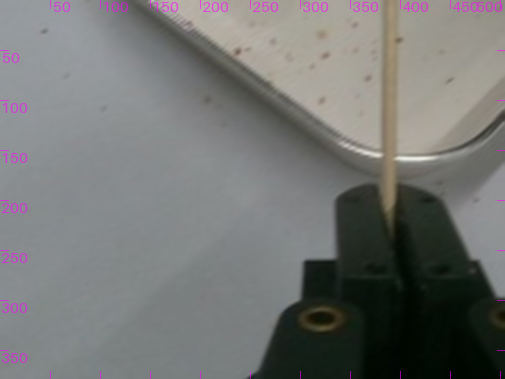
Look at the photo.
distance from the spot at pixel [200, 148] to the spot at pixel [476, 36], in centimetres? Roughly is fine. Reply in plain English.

The spot at pixel [200, 148] and the spot at pixel [476, 36] sit about 10cm from each other.

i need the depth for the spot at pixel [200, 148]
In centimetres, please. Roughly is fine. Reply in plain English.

The camera is separated from the spot at pixel [200, 148] by 16cm.

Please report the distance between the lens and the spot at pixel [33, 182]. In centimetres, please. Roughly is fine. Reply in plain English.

The estimated depth of the spot at pixel [33, 182] from the camera is 16cm.

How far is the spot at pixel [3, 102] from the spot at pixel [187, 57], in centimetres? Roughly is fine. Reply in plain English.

The distance of the spot at pixel [3, 102] from the spot at pixel [187, 57] is about 6cm.

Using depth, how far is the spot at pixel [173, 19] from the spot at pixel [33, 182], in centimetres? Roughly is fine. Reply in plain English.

The direct distance between the spot at pixel [173, 19] and the spot at pixel [33, 182] works out to 6cm.

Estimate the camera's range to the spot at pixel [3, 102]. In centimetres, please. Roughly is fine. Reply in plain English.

The image puts the spot at pixel [3, 102] at a depth of 17cm.

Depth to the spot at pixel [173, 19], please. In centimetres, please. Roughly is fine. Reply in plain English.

The distance between the lens and the spot at pixel [173, 19] is 16cm.

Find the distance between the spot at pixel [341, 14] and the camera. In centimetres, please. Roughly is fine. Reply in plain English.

The distance from the camera to the spot at pixel [341, 14] is 18cm.

